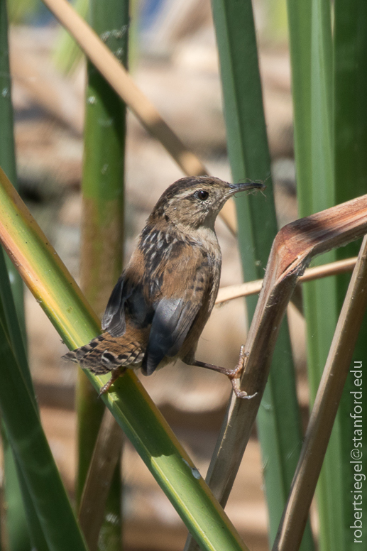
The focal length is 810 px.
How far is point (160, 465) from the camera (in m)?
0.204
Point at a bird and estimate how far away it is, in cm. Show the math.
Pixel: (165, 287)
Endpoints: (101, 393), (214, 178)
Apparent size = √((214 - 101)² + (393 - 178)²) = 243 px
Physical size ≈ 8.6 cm
Depth = focal length · physical size / apparent size = 810 · 8.6 / 243 = 28.7 cm
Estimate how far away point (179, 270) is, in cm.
29.0
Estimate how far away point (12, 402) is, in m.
0.209
